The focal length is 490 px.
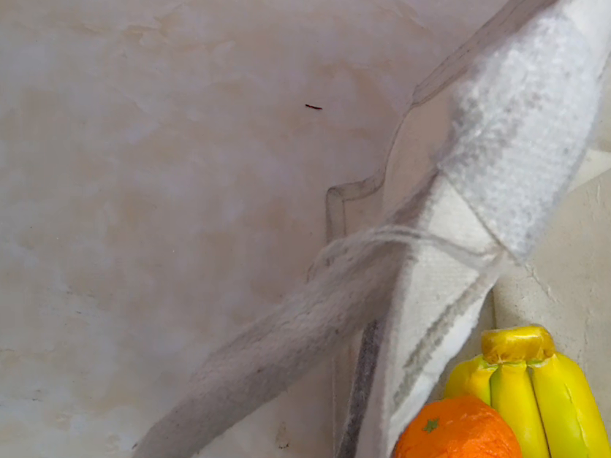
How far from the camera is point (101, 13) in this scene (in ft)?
1.276

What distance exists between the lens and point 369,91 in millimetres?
416

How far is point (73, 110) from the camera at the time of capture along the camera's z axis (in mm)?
354

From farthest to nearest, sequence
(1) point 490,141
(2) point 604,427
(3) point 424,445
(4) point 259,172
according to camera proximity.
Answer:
1. (4) point 259,172
2. (2) point 604,427
3. (3) point 424,445
4. (1) point 490,141

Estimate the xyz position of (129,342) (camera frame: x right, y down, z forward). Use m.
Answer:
(-0.103, 0.064, 0.305)

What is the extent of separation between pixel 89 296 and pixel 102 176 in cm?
7.7

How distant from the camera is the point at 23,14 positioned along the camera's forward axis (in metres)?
0.374

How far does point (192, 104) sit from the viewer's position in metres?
0.375

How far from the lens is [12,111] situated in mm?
345

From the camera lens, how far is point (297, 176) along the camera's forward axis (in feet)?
1.218

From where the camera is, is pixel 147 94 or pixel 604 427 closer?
pixel 604 427

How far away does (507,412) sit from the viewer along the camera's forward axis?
0.282m

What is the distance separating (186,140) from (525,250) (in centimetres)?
31.2

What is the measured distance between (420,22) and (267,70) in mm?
165

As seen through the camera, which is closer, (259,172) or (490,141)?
(490,141)

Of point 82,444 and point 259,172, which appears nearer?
point 82,444

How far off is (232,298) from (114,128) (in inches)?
5.51

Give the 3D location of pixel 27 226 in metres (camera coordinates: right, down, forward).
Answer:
(-0.168, -0.002, 0.319)

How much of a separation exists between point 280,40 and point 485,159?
36.8 centimetres

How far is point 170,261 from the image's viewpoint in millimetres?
329

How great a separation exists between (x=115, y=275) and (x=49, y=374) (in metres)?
0.063

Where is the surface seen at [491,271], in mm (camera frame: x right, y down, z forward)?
(33, 7, 81)

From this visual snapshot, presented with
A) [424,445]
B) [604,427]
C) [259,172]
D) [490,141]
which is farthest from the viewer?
[259,172]
